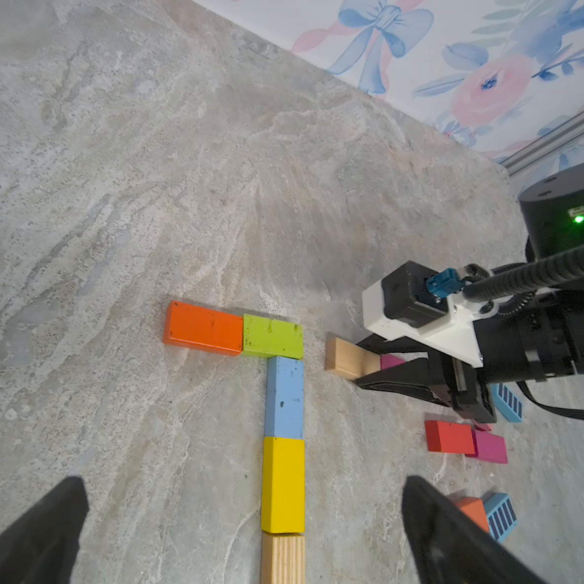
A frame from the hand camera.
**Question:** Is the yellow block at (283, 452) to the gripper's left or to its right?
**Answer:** Right, no doubt.

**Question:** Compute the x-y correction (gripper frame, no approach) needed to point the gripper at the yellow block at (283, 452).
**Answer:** Shift 0.030 metres right and 0.124 metres down.

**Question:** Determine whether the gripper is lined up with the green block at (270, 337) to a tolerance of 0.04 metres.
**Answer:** No

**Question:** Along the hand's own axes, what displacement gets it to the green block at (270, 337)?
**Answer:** The gripper should go 0.021 metres right, 0.063 metres down and 0.173 metres forward.

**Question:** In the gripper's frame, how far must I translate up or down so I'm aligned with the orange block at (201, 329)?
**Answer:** Shift 0.044 metres down.

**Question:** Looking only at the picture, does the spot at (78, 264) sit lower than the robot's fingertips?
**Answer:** No.

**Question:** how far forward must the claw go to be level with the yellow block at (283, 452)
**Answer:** Still 0.116 metres.

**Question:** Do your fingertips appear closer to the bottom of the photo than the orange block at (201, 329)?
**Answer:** Yes.

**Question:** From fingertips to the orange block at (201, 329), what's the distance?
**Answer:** The orange block at (201, 329) is 0.163 metres away.

